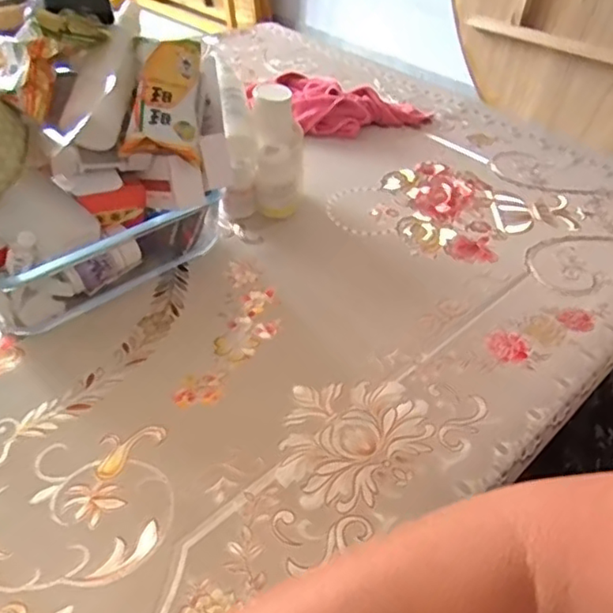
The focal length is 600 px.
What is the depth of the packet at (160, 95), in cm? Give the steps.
Edges: (175, 40), (159, 154)
Physical size ≈ 8.4 cm
Size in the image = √((175 − 159)² + (154 − 40)²) = 115 px
Distance = focal length × physical size / size in the image = 600 × 8.4 / 115 = 43.8 cm
